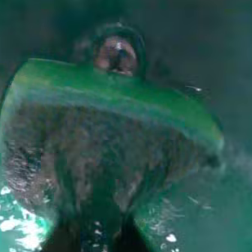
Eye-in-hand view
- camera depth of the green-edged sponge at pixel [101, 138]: 8.0 centimetres.
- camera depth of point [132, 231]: 7.5 centimetres.
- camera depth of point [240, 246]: 13.1 centimetres.
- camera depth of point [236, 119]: 10.5 centimetres.
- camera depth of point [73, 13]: 8.3 centimetres.
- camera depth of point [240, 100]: 10.2 centimetres.
